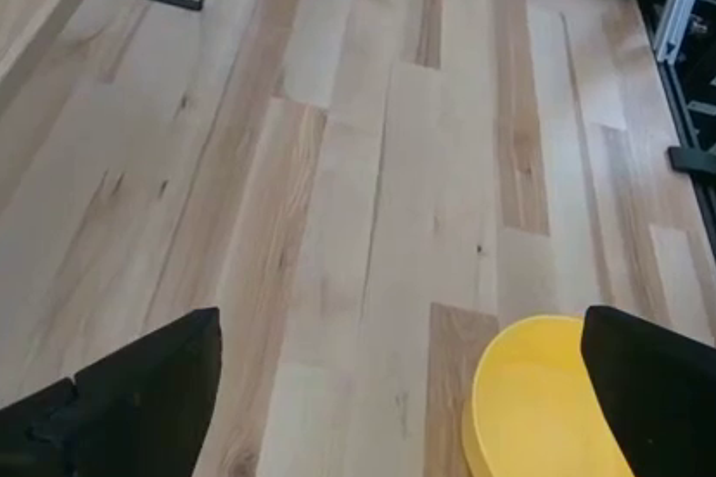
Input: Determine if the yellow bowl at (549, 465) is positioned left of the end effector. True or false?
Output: False
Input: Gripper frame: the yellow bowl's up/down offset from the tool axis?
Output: 16.8 cm down relative to the gripper axis.
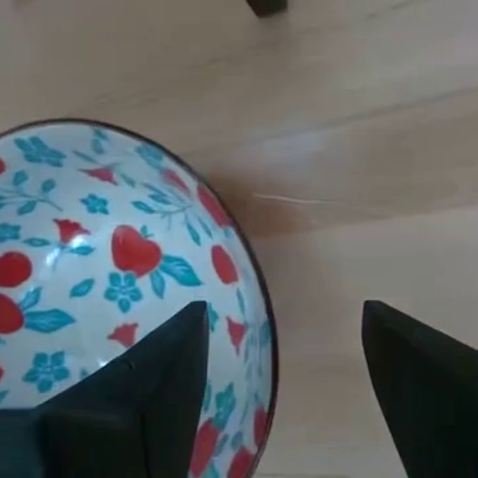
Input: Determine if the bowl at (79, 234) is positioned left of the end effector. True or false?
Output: True
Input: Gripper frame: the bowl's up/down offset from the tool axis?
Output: 0.3 cm up relative to the gripper axis.
